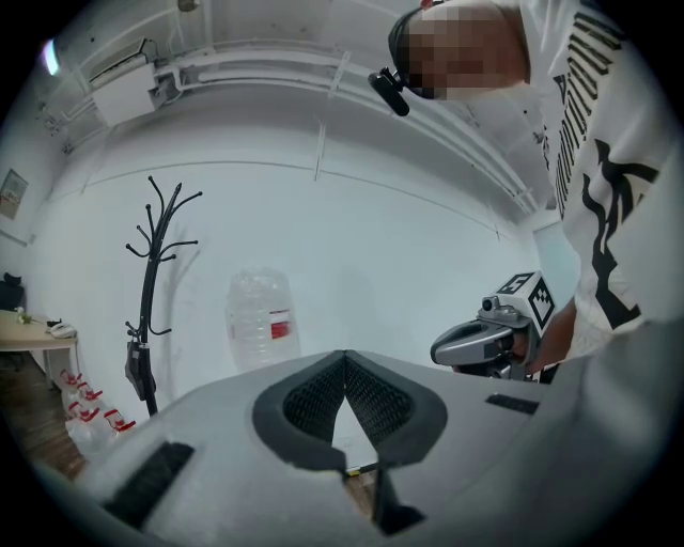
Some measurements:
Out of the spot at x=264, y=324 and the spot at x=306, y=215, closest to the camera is the spot at x=264, y=324.
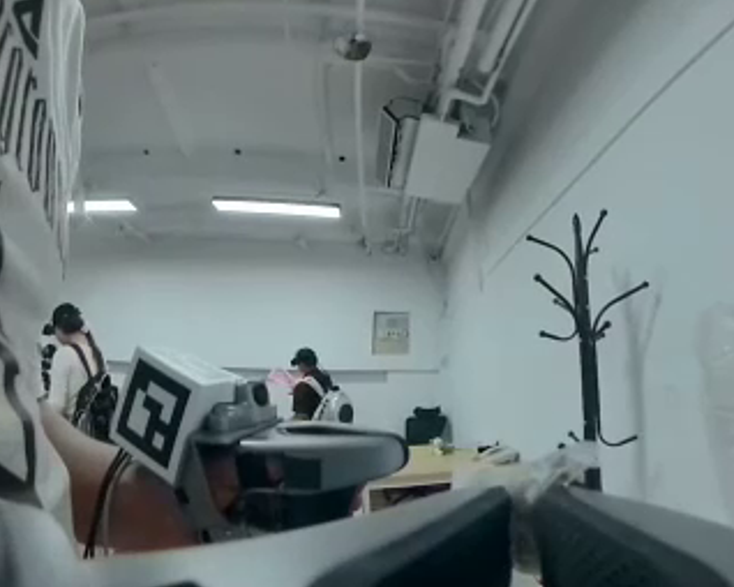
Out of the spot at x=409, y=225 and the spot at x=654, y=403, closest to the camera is the spot at x=654, y=403.
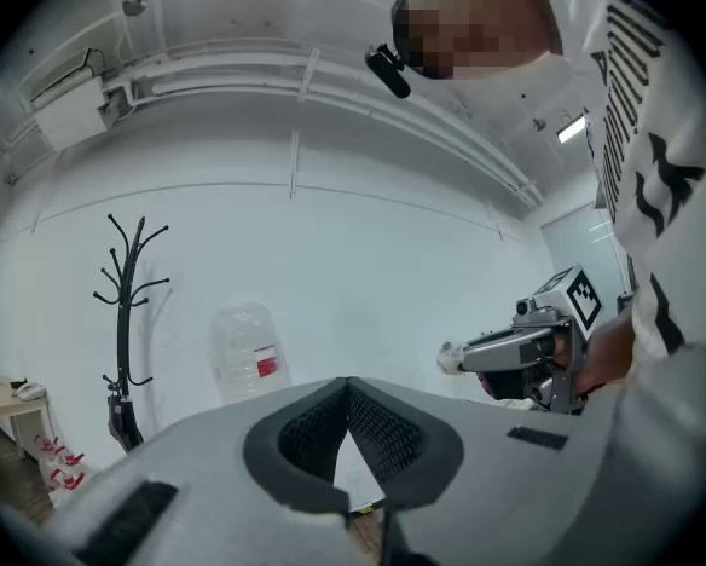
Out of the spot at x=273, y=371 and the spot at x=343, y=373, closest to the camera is the spot at x=273, y=371.
